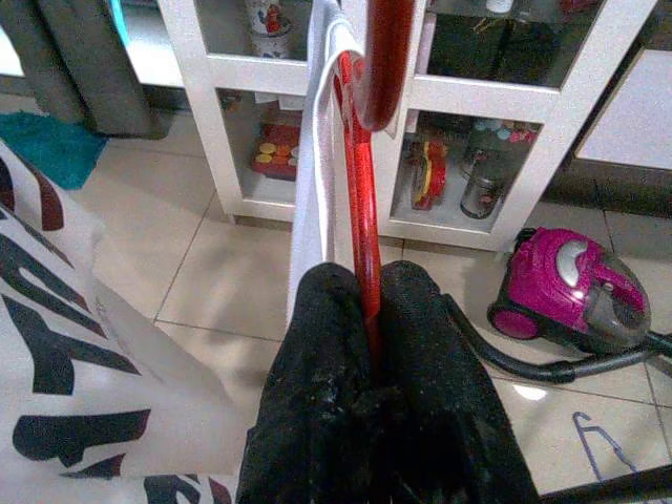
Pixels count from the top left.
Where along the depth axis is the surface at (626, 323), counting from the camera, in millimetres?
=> 799 mm
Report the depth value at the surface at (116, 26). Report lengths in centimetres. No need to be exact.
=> 103 cm
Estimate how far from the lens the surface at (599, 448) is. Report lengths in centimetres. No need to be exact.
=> 81 cm
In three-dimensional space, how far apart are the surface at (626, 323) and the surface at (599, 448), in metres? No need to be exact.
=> 0.24 m
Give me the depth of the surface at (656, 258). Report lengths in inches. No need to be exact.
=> 41 in
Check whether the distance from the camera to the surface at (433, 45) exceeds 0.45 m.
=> yes
